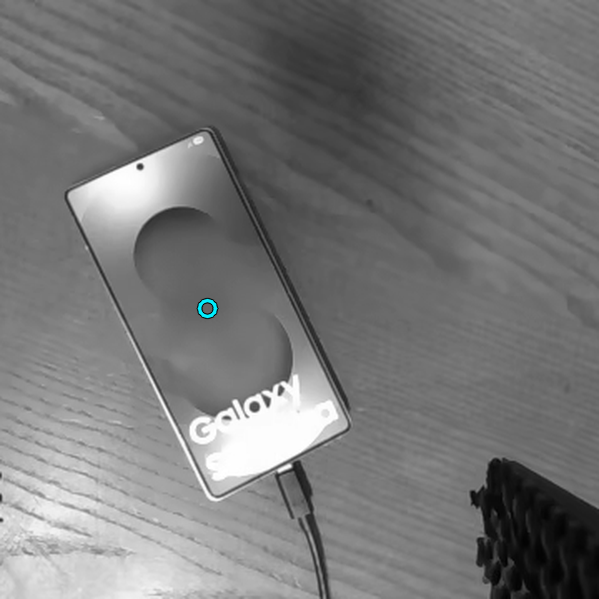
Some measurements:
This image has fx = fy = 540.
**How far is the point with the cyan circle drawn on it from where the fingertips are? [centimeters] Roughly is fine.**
17 centimetres

